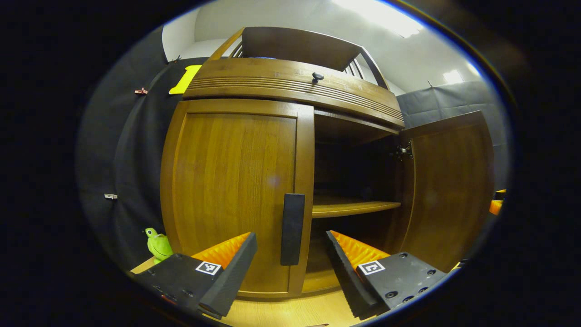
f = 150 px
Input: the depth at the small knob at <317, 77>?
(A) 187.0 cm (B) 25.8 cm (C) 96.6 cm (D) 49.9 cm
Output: B
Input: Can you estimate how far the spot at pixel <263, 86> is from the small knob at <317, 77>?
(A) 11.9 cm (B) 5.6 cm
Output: A
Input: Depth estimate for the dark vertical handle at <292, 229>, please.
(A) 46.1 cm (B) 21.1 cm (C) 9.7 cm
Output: B
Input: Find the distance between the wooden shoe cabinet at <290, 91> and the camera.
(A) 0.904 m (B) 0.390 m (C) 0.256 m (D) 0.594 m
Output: C
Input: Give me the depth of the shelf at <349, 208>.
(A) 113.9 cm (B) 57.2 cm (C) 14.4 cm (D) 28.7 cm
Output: D
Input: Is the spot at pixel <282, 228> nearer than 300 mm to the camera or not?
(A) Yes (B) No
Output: A
